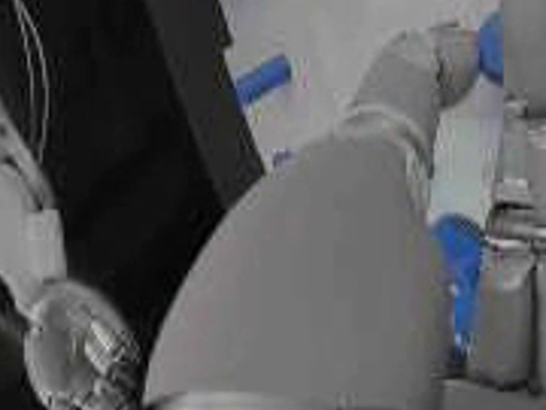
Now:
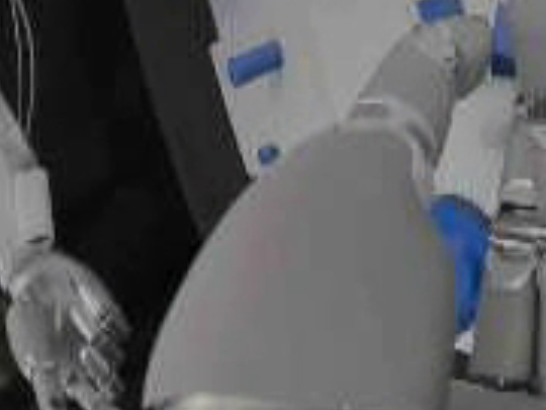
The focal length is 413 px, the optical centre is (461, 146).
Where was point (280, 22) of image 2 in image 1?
[286, 37]
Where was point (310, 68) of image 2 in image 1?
[317, 85]
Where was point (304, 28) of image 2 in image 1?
[310, 46]
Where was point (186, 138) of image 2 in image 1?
[206, 130]
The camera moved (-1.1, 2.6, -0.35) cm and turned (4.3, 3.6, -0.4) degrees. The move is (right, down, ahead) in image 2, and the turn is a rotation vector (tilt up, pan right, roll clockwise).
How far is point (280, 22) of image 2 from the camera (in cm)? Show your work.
Match in image 1: (286, 37)
Lens distortion: too large to triangulate
Depth ≈ 26.7 cm
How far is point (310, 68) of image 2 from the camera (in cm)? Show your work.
Match in image 1: (317, 85)
Lens distortion: too large to triangulate
Depth ≈ 25.7 cm
